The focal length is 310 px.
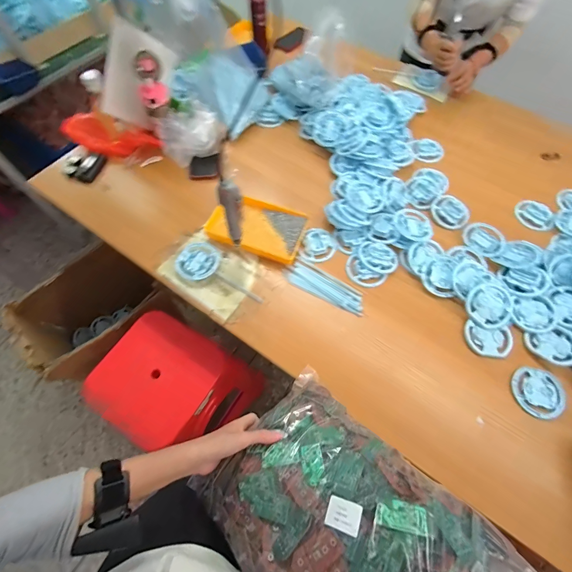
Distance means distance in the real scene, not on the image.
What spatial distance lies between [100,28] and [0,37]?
1.140 ft

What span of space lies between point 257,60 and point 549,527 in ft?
4.948

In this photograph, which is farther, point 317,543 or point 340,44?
point 340,44

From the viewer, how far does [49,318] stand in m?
1.117

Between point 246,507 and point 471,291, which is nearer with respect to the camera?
point 246,507

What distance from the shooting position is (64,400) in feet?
4.262

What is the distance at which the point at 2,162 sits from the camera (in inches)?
54.56

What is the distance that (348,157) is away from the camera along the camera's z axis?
0.886 m

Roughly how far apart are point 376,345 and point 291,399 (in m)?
0.339

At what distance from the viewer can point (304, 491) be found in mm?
394

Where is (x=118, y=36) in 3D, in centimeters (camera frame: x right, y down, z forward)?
(-41.8, -62.5, 76.7)

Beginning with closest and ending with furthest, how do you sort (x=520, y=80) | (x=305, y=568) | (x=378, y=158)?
(x=305, y=568), (x=378, y=158), (x=520, y=80)

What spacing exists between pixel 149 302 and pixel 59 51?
3.331ft

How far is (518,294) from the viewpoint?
74.5cm

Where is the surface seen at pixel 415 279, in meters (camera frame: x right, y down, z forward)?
(0.325, -0.016, 0.769)

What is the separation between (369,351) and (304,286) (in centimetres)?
23.5

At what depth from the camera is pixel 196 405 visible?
2.641 ft

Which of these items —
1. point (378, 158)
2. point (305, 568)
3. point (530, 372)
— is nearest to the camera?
point (305, 568)

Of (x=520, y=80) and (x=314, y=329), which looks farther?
(x=520, y=80)

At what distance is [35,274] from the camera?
1.586 metres

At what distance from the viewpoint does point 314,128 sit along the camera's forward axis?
3.024 ft

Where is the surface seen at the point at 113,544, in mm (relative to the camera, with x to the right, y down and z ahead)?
(-201, 300, 356)

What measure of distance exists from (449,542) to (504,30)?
1.510m
